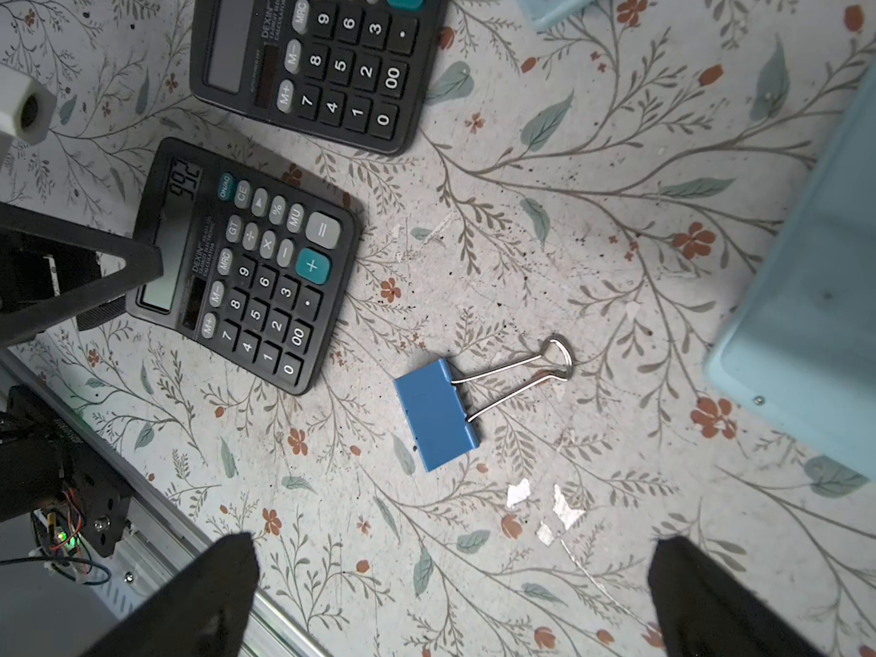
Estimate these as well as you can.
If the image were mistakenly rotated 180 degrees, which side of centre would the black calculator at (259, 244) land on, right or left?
Right.

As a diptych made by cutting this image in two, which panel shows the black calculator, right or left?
Left.

